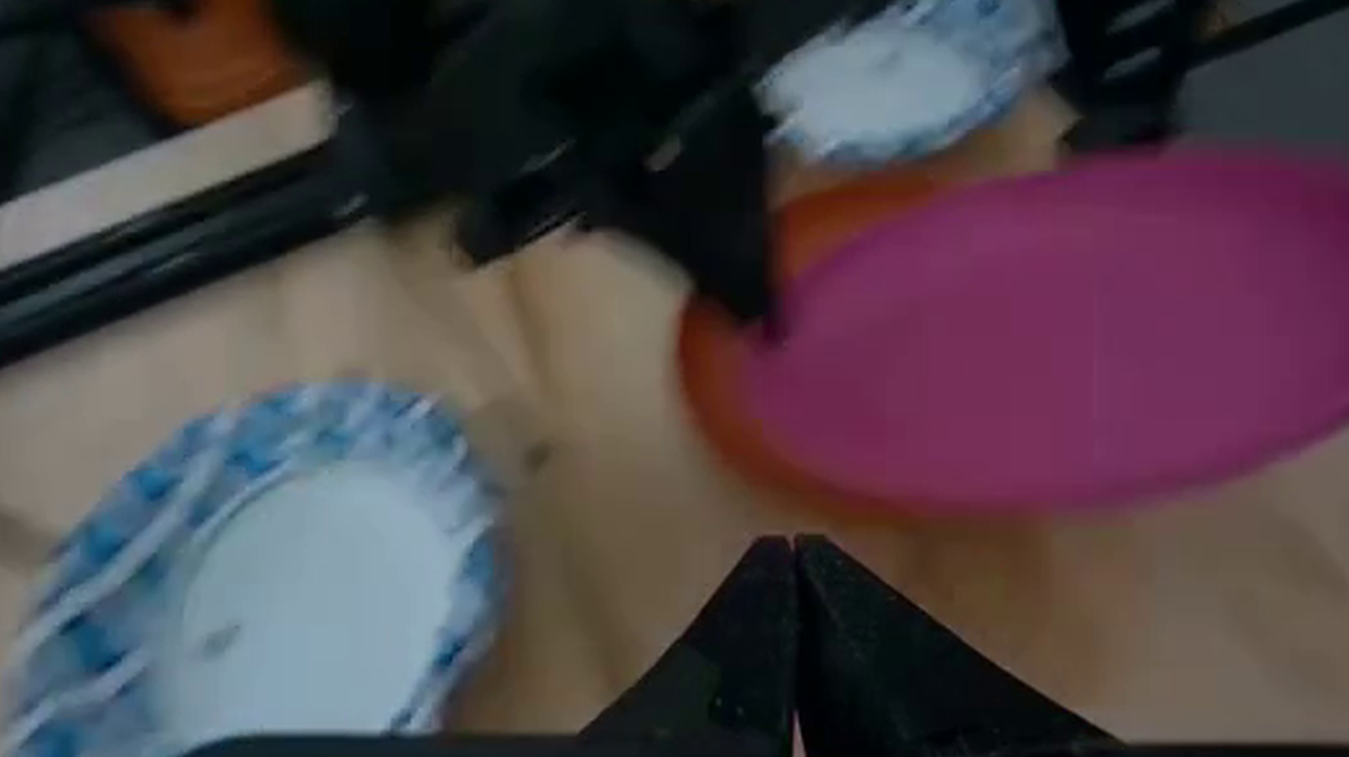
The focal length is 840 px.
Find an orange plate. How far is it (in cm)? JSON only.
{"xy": [833, 213], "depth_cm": 44.1}
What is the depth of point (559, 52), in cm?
21.6
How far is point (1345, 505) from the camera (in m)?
0.34
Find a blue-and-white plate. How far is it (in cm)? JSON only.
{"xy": [270, 587], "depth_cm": 32.8}
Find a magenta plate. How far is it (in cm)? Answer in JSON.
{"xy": [1097, 334], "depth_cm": 25.9}
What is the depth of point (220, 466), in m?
0.33
